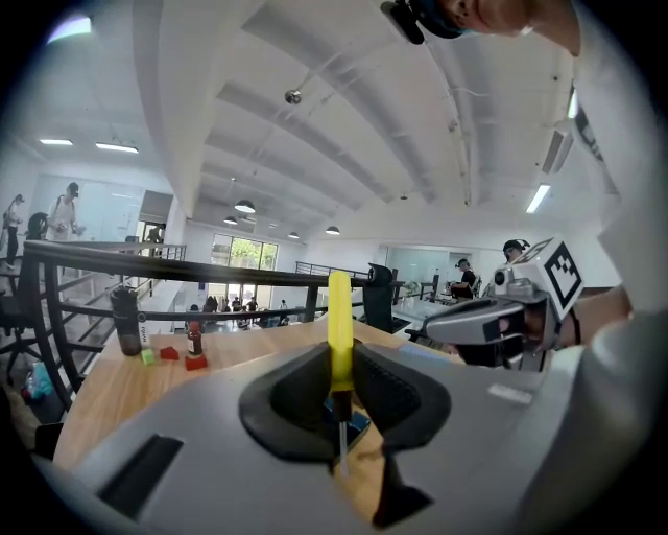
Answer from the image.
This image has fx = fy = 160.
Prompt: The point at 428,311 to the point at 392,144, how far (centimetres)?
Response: 305.4 centimetres

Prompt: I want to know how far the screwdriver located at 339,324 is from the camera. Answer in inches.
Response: 4.1 inches

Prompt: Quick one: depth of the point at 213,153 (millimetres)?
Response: 2965 millimetres

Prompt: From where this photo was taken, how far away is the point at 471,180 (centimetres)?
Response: 257.0 centimetres

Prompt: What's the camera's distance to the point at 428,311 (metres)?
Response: 1.423 metres

